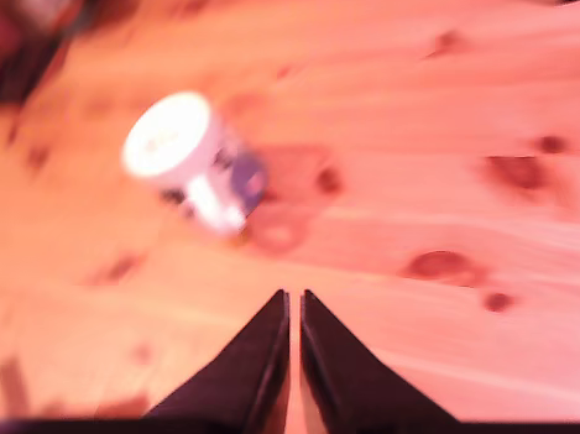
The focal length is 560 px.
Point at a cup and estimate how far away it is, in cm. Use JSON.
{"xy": [179, 148], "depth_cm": 39.4}
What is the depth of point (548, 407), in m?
0.29
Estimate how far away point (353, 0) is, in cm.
52.3
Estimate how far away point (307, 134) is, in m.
0.46
